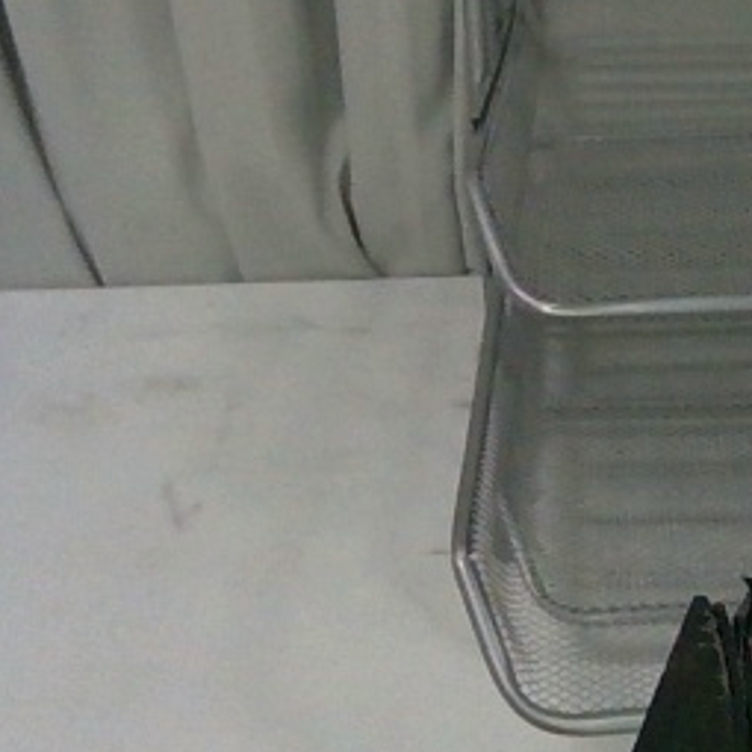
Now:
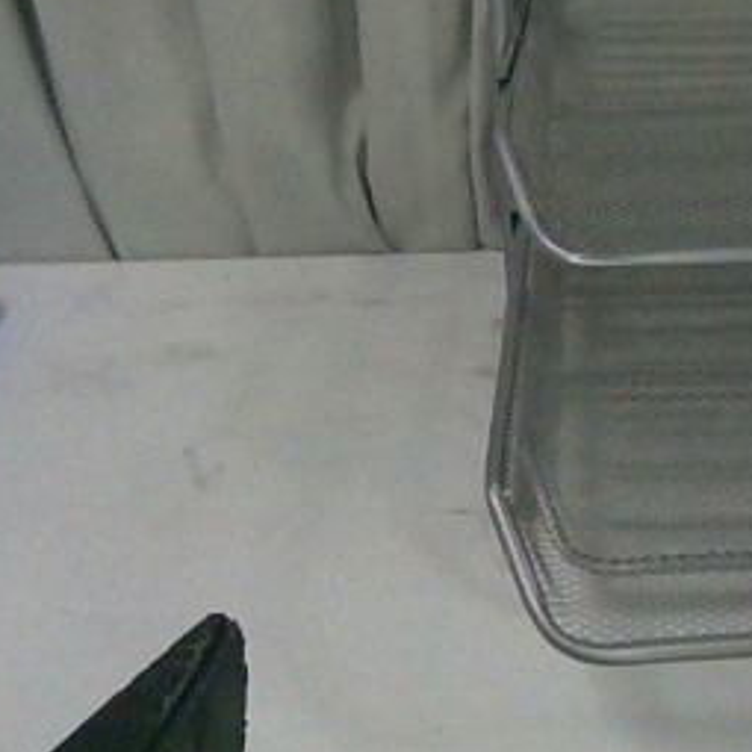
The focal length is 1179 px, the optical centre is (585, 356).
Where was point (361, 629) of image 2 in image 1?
[337, 677]
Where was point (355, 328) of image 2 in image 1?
[338, 357]
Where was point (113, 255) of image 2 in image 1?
[97, 281]
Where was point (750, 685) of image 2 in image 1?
hidden
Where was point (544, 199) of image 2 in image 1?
[517, 244]
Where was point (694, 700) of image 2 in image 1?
out of view
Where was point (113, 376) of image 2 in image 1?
[93, 408]
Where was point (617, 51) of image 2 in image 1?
[603, 74]
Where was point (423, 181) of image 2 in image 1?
[407, 207]
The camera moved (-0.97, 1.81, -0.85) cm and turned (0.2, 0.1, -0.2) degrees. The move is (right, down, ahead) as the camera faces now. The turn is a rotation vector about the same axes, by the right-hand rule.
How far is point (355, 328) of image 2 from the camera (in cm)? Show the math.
In image 1: (338, 357)
Lens distortion: small
Without the rotation = (338, 357) rotated by (-0.2, -0.1, 0.2) degrees = (336, 360)
Shift in y = 360 - 328 = 32 px
Pixels from centre = 360 - 356 = 4 px
Depth = (focal length * move down - pixels from centre * move ahead) / shift = (1179 * 1.81 - 4 * (-0.85)) / 32 = (2133.99 - (-3.4)) / 32 = 2137.39 / 32 = 66.8 cm
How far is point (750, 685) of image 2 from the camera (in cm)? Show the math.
In image 1: hidden, so can't triangulate
Depth ≈ 44.5 cm
